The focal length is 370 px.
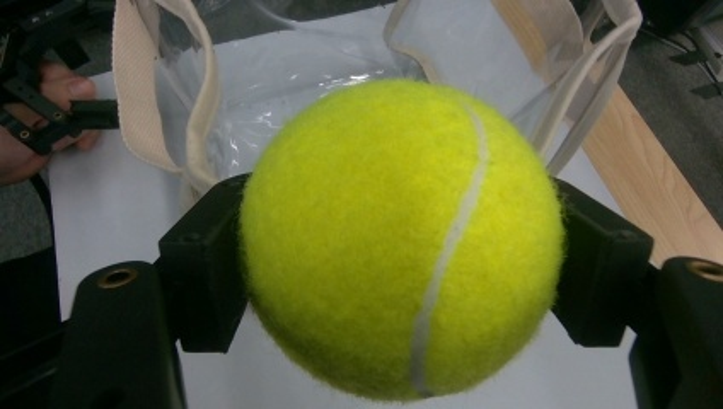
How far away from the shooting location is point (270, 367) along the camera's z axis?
0.295 meters

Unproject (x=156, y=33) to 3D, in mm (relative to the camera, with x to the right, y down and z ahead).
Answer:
(-114, -95, 205)

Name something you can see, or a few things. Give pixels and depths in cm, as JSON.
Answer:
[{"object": "tennis ball", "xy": [401, 234], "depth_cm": 5.9}]

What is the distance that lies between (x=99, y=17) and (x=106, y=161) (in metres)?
0.129

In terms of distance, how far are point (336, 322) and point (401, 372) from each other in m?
0.014

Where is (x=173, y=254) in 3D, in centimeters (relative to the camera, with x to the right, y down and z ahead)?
(-3.6, 1.0, 7.1)

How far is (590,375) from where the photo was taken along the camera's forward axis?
0.976ft

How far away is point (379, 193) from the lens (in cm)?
6.1

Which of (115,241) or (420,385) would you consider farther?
(115,241)

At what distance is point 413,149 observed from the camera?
2.51 inches

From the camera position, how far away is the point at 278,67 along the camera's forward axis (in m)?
0.397

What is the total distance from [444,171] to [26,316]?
0.507m

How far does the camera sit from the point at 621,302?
0.245 ft

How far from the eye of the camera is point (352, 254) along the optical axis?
0.060 meters

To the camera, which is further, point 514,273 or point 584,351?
point 584,351

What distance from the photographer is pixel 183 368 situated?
0.291m

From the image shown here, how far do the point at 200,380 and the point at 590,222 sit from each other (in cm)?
30.7
